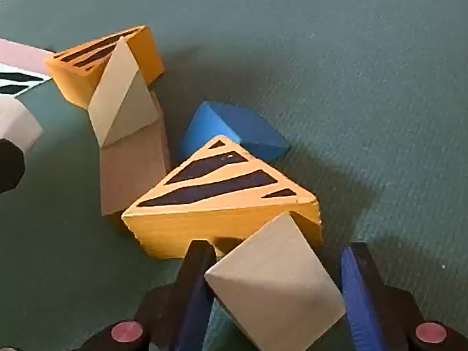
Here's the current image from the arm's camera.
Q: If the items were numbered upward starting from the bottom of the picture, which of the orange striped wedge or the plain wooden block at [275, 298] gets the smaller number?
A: The plain wooden block.
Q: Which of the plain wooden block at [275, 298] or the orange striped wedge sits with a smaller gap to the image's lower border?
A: The plain wooden block.
